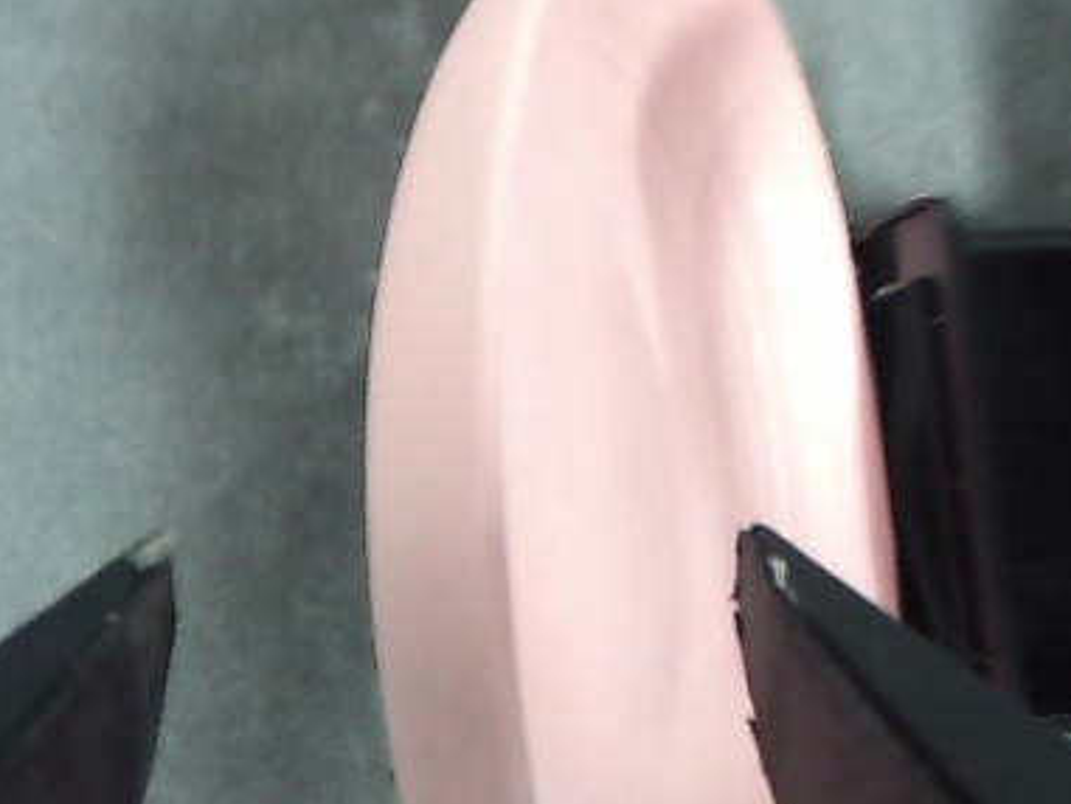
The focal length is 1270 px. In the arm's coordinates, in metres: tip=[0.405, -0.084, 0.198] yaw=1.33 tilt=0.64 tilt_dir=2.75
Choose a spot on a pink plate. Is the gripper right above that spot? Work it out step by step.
Pink plate: at (622, 364)
Spot straight below the gripper: (452, 578)
Gap right in the picture ~ 0.042 m
Gap up in the picture ~ 0.043 m
Picture right, in the arm's axes = (cos(yaw), sin(yaw)) = (cos(1.33), sin(1.33)) = (0.238, 0.971)
Picture up, in the arm's axes = (-sin(yaw), cos(yaw)) = (-0.971, 0.238)
Move = gap right * picture right + gap up * picture up = 0.042 * (0.238, 0.971) + 0.043 * (-0.971, 0.238) = (-0.032, 0.051) m
Goal = tip + move = (0.405, -0.084) + (-0.032, 0.051) = (0.373, -0.033) m
Length of the move = sqrt((-0.032)**2 + 0.051**2) = 0.060 m
Lined up (within 0.02 m)? 0.060 >= 0.02, so no
